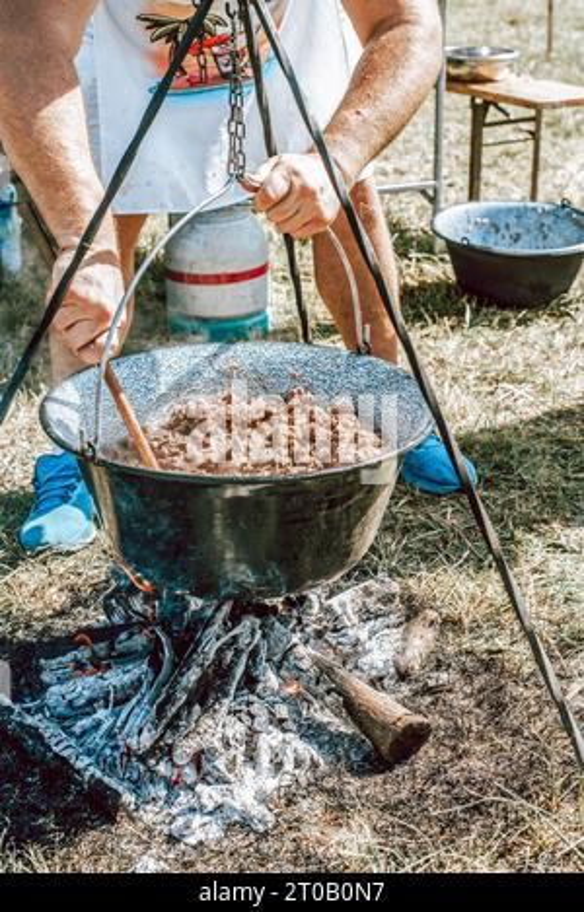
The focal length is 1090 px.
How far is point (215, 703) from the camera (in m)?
2.37
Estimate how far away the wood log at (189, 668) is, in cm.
235.9
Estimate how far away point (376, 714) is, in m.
2.31
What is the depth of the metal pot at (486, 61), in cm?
563.7
